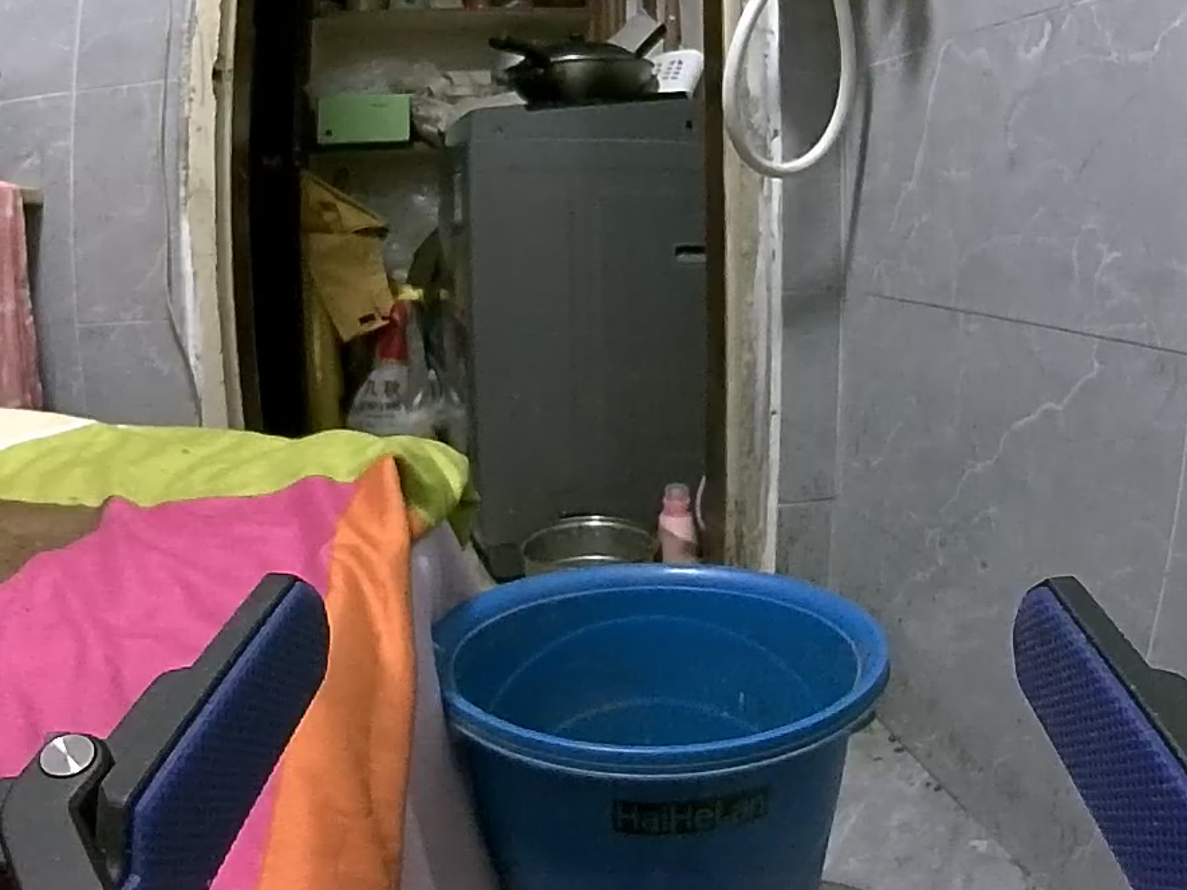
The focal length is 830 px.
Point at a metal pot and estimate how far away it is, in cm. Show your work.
Position in the image: (560, 74)
Opposite edges: (506, 70), (653, 73)
Size in pixels = √((653 − 506)² + (73 − 70)²) = 147 px
Actual size ≈ 29.6 cm
Distance = focal length × actual size ÷ size in pixels = 830 × 29.6 ÷ 147 = 167.1 cm
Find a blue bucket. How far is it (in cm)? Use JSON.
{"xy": [657, 727], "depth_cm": 56.7}
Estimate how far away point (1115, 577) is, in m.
0.603
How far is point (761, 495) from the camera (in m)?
1.122
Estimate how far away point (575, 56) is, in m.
1.532
